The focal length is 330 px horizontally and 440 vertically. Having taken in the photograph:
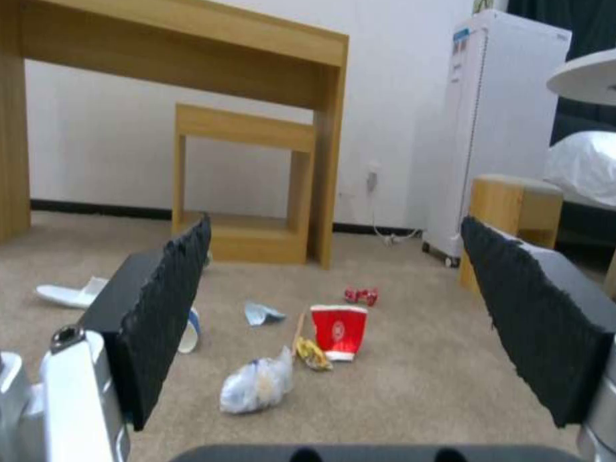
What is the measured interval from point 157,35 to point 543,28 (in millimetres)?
1943

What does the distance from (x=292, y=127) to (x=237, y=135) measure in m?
0.24

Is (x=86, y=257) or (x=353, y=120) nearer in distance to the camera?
(x=86, y=257)

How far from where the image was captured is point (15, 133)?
135.6 centimetres

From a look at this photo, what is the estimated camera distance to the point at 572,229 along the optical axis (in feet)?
7.24

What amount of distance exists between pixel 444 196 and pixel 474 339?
922 mm

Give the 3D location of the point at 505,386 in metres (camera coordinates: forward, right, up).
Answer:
(0.865, 0.539, -0.320)

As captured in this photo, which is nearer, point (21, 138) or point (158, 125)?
point (21, 138)

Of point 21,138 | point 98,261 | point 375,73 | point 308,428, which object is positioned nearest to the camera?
point 308,428

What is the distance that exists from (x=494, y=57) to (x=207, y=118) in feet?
4.76

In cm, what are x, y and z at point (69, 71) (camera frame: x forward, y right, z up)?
(168.2, -125.2, 62.8)

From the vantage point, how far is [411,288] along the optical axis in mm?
1432

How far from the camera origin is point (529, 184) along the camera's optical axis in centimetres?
135.7

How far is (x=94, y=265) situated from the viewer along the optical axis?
3.940 ft

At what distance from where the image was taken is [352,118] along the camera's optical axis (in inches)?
83.51

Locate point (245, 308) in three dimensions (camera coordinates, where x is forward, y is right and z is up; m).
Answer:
(1.020, -0.198, -0.184)

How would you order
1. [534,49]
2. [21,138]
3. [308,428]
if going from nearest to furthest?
1. [308,428]
2. [21,138]
3. [534,49]

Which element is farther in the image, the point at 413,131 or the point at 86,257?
the point at 413,131

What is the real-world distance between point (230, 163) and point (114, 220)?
669 mm

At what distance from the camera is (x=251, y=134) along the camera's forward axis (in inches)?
53.98

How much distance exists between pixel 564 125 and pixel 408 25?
1.51 meters

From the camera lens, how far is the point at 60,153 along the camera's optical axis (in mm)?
1714

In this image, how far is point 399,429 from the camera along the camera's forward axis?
2.226 feet
